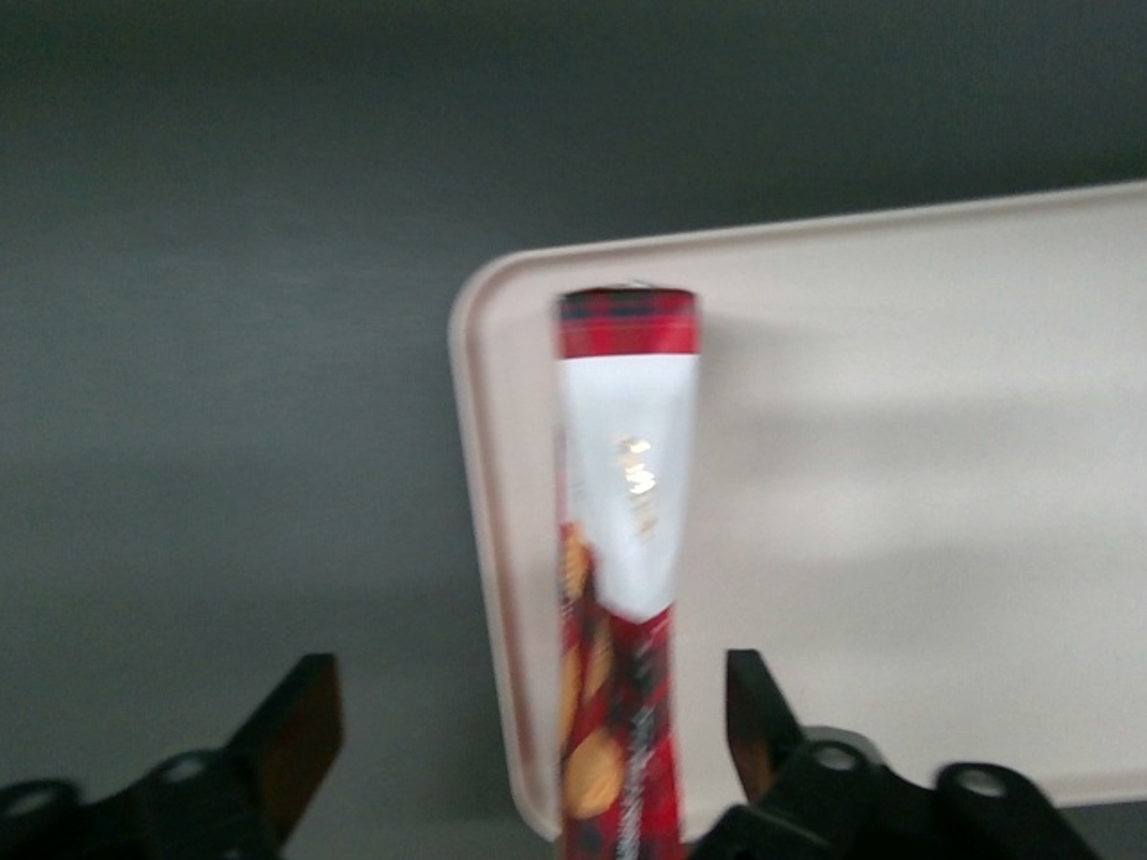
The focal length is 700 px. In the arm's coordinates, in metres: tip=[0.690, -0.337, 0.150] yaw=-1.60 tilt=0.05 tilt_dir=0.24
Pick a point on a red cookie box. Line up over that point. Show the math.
Red cookie box: pixel (619, 592)
Where the gripper would land: (553, 520)
Error right in the picture ~ 0.024 m
Error up in the picture ~ 0.006 m, after correcting for the viewing angle (in raw pixels, the point is below the landing spot)
Picture right, in the arm's axes = (cos(yaw), sin(yaw)) = (cos(-1.60), sin(-1.60)) = (-0.029, -1.000)
Picture up, in the arm's axes = (-sin(yaw), cos(yaw)) = (1.000, -0.029)
Move = error right * picture right + error up * picture up = 0.024 * (-0.029, -1.000) + 0.006 * (1.000, -0.029) = (0.005, -0.024) m
New position = tip + move = (0.690, -0.337) + (0.005, -0.024) = (0.695, -0.361) m
Distance to move = sqrt(0.005**2 + (-0.024)**2) = 0.025 m
Lined up before the move (within 0.02 m)? 0.025 >= 0.02, so no
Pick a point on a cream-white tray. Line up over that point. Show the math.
Cream-white tray: pixel (896, 502)
Where the gripper would land: (553, 520)
Error right in the picture ~ 0.153 m
Error up in the picture ~ 0.006 m
Picture right, in the arm's axes = (cos(yaw), sin(yaw)) = (cos(-1.60), sin(-1.60)) = (-0.029, -1.000)
Picture up, in the arm's axes = (-sin(yaw), cos(yaw)) = (1.000, -0.029)
Move = error right * picture right + error up * picture up = 0.153 * (-0.029, -1.000) + 0.006 * (1.000, -0.029) = (0.002, -0.153) m
New position = tip + move = (0.690, -0.337) + (0.002, -0.153) = (0.692, -0.490) m
Distance to move = sqrt(0.002**2 + (-0.153)**2) = 0.153 m
Lined up before the move (within 0.02 m)? 0.153 >= 0.02, so no
